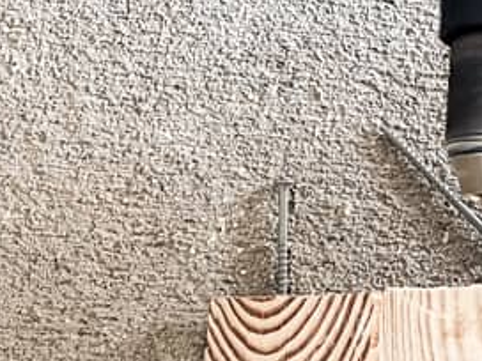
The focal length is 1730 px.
What's the distance from my viewpoint to the screw on concrete at x=284, y=238? Answer in cm. Format: JSON

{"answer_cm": 68.3}

